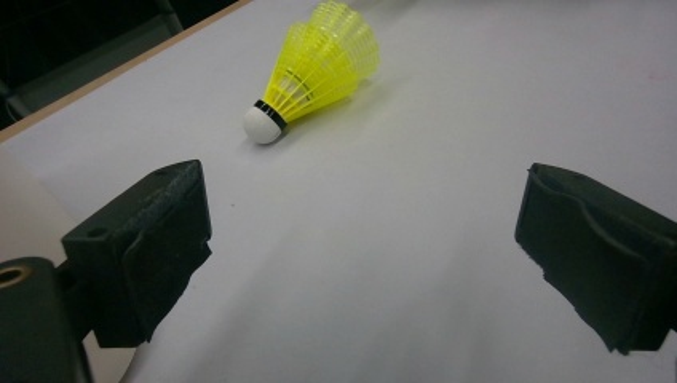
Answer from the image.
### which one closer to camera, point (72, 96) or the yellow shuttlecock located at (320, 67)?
I'd say the yellow shuttlecock located at (320, 67).

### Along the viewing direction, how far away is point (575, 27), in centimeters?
Roughly 29.0 cm.

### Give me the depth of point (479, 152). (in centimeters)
It's roughly 20.4 cm from the lens.

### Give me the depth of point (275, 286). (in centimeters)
Roughly 16.6 cm.

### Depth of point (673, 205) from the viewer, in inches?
I'd say 6.2 in.

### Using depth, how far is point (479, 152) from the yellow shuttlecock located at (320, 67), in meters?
Estimated: 0.120 m.

